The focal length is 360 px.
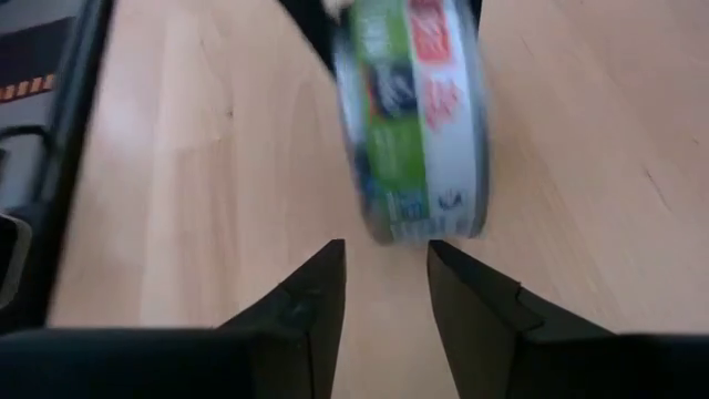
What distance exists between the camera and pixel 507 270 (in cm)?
14.2

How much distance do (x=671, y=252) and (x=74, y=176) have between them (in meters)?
0.291

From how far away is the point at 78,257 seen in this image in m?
0.181

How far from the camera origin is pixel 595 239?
0.141 meters

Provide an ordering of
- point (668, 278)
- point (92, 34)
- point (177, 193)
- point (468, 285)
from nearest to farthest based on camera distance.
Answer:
point (468, 285), point (668, 278), point (177, 193), point (92, 34)

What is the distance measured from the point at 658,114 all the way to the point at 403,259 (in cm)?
13.0

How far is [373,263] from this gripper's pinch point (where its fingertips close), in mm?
45

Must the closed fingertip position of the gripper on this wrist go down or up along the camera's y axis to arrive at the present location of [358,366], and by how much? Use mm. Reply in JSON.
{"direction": "down", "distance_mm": 45}

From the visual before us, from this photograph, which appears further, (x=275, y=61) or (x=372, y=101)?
(x=275, y=61)

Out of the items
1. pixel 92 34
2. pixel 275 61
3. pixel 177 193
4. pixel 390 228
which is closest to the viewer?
pixel 390 228

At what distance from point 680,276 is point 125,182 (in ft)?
0.844

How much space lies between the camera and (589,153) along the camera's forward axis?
6.14 inches

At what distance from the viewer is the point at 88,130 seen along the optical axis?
221 mm

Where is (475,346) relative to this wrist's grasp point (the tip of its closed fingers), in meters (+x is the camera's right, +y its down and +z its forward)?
(0.016, 0.013, -0.031)

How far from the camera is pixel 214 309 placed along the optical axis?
15.6 cm

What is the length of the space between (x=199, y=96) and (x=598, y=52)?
0.218 meters

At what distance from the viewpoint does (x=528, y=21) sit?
19.5 cm

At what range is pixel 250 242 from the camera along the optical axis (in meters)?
0.167

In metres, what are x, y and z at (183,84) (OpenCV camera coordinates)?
(-0.107, -0.072, 0.223)

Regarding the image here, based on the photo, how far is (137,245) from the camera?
17.7 centimetres

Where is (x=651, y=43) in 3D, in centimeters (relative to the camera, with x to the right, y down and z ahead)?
(14.5, -7.6, 17.3)

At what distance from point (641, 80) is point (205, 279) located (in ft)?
0.729

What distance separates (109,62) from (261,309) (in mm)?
265

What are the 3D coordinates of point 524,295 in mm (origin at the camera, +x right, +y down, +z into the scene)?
(33, 18, 69)

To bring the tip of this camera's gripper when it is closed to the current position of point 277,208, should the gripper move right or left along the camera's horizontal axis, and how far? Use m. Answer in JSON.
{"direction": "left", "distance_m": 0.048}

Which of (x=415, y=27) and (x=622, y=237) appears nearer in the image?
(x=415, y=27)

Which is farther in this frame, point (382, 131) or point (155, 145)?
point (155, 145)
